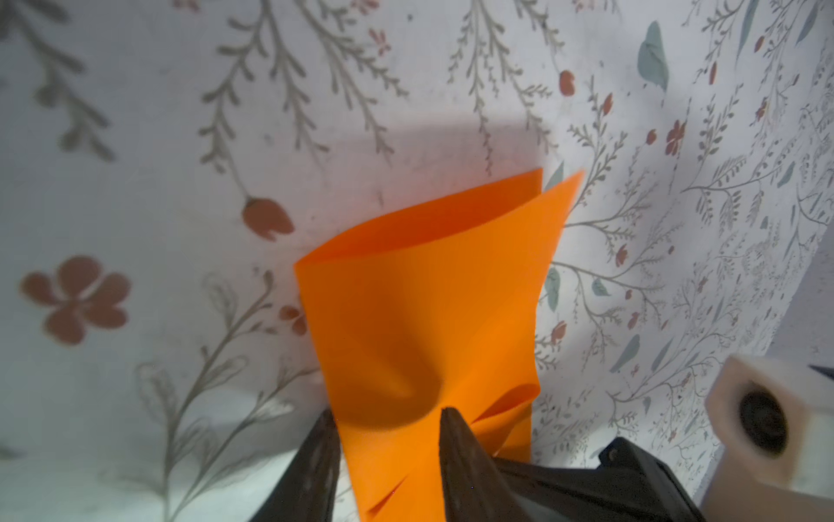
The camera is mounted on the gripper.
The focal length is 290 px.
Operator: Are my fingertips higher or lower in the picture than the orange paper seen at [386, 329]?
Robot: Lower
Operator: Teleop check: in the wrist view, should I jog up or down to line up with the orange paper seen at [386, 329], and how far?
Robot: Up: 2.9 centimetres
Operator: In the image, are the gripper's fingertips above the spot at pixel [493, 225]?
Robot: No
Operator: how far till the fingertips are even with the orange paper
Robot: Roughly 1.1 centimetres
